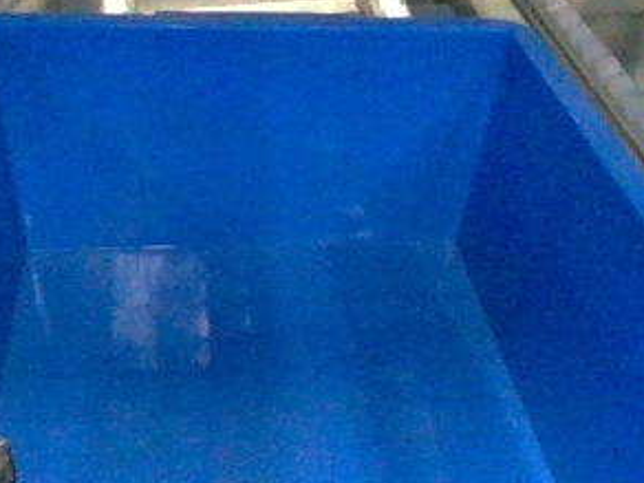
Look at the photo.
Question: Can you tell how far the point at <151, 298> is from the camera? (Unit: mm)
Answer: 599 millimeters

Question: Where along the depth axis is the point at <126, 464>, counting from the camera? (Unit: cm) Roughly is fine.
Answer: 48 centimeters

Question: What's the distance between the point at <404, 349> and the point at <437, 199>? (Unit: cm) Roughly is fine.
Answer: 13 centimeters

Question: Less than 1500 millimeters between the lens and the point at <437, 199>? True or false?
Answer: true

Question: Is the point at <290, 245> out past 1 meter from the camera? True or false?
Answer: false

